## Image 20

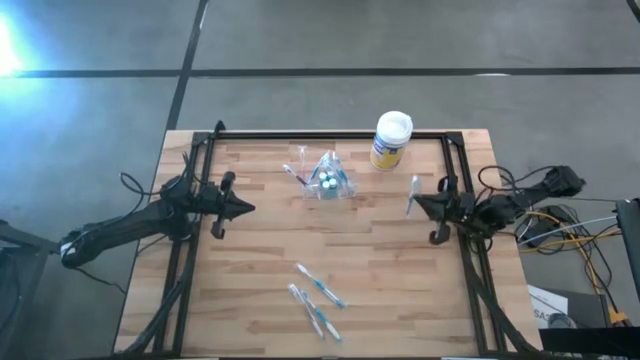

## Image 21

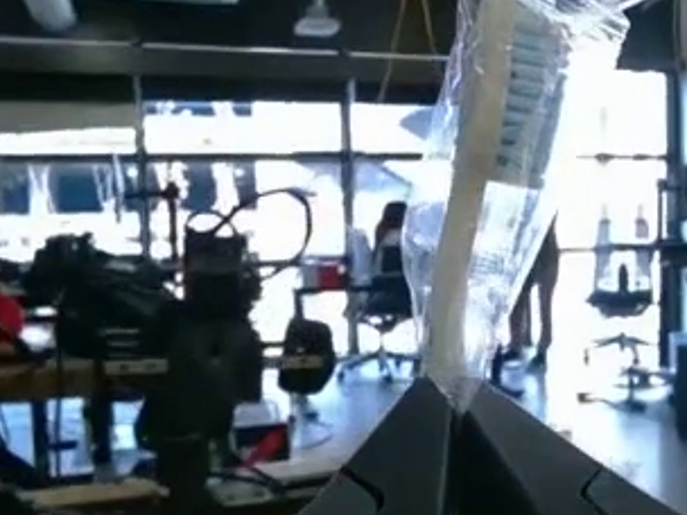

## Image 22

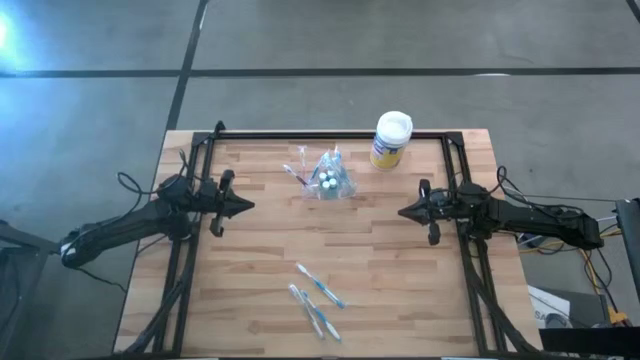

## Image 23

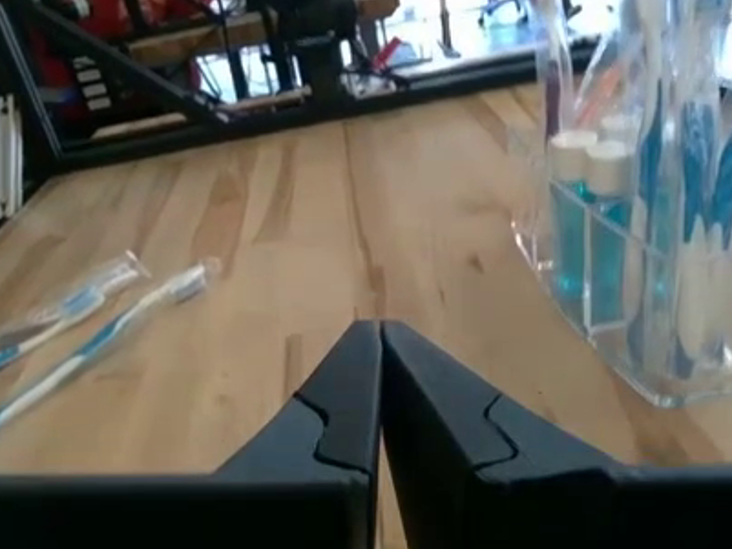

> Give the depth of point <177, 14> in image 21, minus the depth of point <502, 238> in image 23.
4.04 m
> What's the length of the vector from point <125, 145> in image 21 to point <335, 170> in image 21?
1.25 m
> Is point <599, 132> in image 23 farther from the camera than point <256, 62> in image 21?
no
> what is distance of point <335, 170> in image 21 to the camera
4.64 m
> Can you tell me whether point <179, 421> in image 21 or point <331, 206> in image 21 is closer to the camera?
point <179, 421> in image 21
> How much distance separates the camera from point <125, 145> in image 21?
4.40 m
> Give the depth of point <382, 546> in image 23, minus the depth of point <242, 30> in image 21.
-4.28 m
